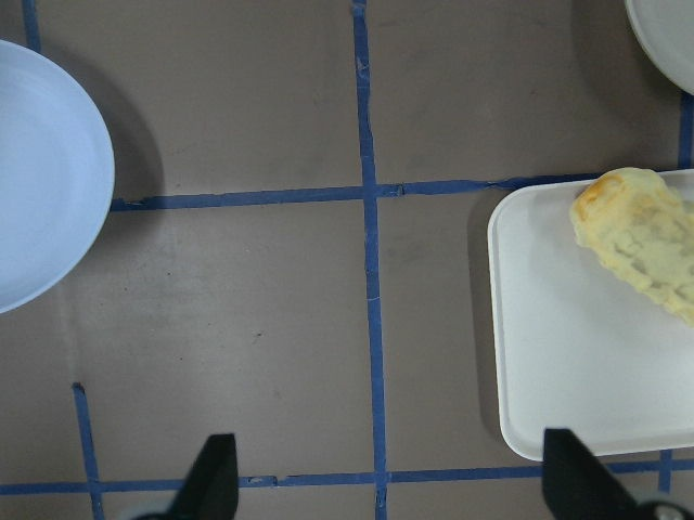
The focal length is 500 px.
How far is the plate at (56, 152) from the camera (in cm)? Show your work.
Physical size ≈ 15.9 cm
Opposite edges: (56, 65), (56, 282)
Size in the image = 282 − 65 = 217 px
Distance from the camera = focal length × physical size ÷ size in the image = 500 × 15.9 ÷ 217 = 36.6 cm
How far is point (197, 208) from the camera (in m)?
0.390
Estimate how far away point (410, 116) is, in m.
0.375
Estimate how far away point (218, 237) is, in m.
0.393
